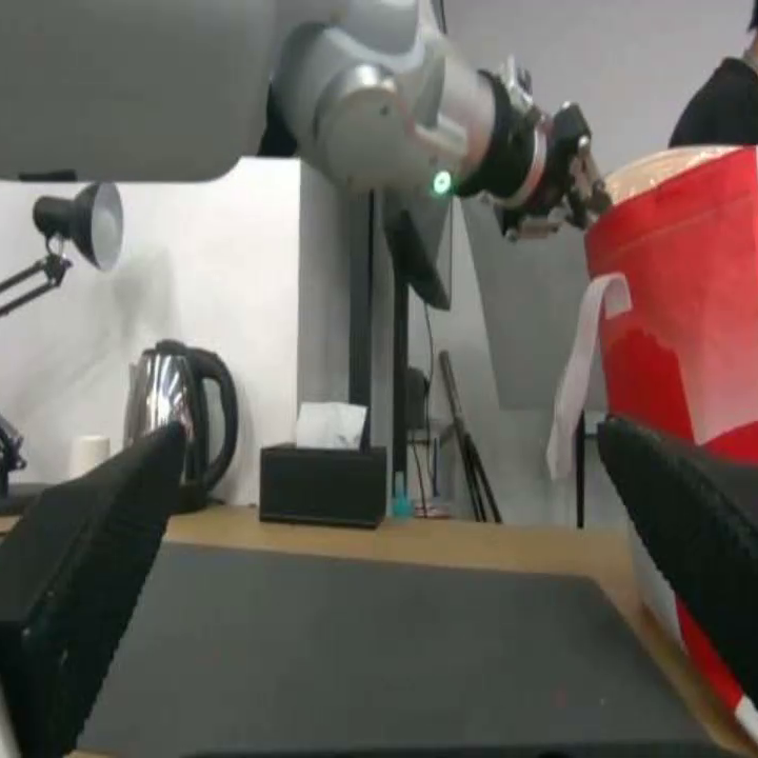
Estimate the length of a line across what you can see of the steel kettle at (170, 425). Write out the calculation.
True span ~ 19.3 cm
Edges: (125, 421), (237, 433)
Span in the image = sqrt((237 - 125)**2 + (433 - 421)**2) = 113 px
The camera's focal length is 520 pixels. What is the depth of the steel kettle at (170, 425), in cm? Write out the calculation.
Depth = focal length * true span / span in the image = 520 * 19.3 / 113 = 88.8 cm
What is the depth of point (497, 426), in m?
3.058
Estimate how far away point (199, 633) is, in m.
0.435
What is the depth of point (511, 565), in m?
0.641
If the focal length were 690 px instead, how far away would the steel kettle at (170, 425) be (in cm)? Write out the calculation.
Depth = focal length * true span / span in the image = 690 * 19.3 / 113 = 117.8 cm
